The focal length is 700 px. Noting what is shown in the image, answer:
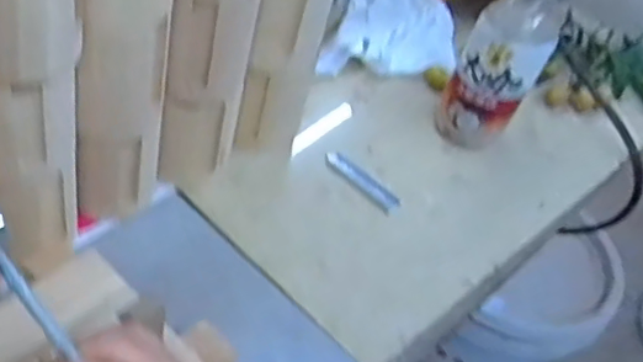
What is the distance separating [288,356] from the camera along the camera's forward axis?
536mm

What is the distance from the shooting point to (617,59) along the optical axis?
2.759 feet

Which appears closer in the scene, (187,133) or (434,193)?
(187,133)

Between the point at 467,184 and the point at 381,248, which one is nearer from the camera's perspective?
the point at 381,248

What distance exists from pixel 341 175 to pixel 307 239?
8.3 centimetres

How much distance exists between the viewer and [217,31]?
1.686 feet

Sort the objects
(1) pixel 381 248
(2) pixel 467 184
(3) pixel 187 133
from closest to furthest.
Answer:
1. (3) pixel 187 133
2. (1) pixel 381 248
3. (2) pixel 467 184

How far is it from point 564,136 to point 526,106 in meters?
0.049

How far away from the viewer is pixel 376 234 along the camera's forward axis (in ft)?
2.115

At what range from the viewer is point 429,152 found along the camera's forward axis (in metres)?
0.725

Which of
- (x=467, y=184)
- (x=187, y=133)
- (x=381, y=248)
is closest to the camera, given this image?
(x=187, y=133)

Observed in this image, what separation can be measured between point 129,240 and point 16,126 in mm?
173

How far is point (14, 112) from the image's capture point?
41.7 centimetres

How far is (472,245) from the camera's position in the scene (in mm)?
658

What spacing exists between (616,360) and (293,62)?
1119 mm

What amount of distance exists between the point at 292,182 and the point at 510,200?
0.664 ft

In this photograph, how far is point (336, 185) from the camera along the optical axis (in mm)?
667

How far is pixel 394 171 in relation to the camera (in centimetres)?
69.7

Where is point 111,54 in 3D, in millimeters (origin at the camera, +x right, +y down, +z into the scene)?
(-140, -85, 454)

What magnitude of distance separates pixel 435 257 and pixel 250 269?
164mm

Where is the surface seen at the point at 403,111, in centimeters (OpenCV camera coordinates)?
(7.8, -7.0, 75.5)

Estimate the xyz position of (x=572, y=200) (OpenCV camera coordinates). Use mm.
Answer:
(222, 19, 707)
